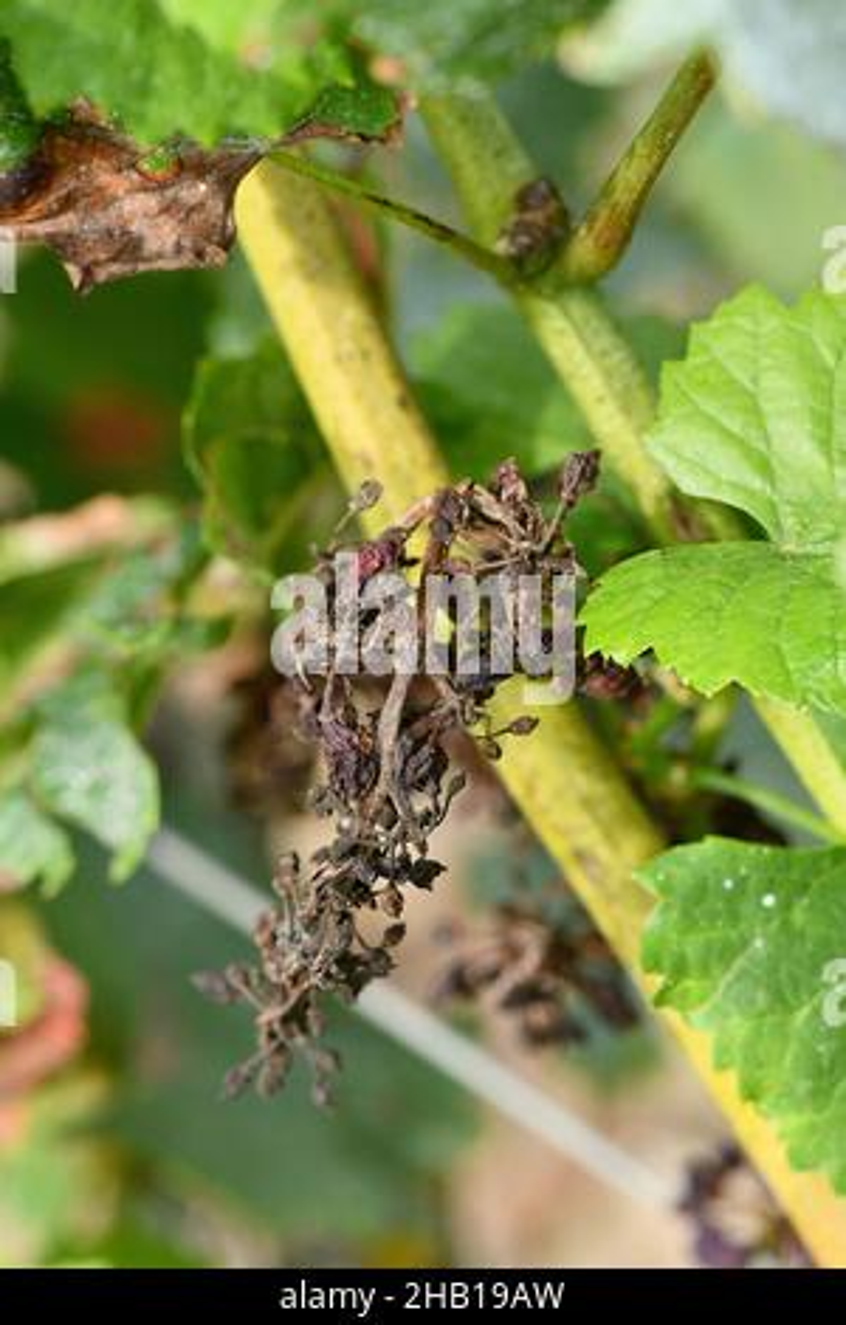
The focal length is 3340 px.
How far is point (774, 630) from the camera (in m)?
0.499
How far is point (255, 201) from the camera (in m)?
0.588
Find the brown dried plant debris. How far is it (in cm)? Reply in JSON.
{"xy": [384, 768], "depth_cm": 51.5}
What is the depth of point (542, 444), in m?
0.642
